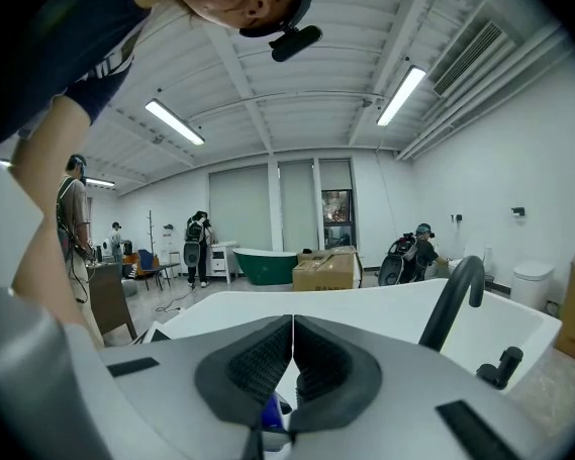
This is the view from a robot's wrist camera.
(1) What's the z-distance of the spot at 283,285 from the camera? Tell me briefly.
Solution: From where the picture was taken, the spot at 283,285 is about 2.59 m away.
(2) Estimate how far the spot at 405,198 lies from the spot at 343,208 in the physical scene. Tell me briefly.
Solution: The Euclidean distance from the spot at 343,208 to the spot at 405,198 measures 1.46 m.
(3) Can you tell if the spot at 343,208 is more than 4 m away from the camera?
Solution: No.
